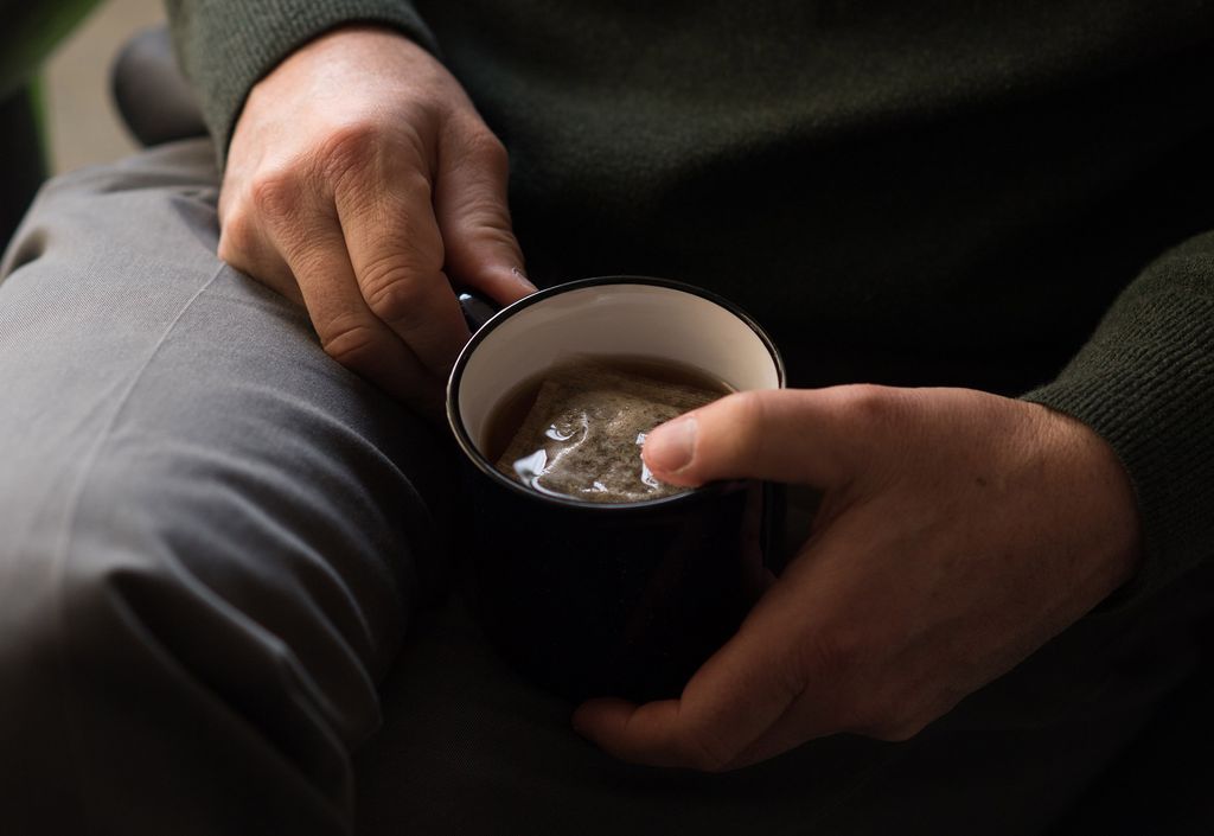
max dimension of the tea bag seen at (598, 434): 0.060 m
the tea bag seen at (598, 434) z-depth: 0.442 m
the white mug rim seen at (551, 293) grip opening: 0.081 m
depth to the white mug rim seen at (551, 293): 0.459 m
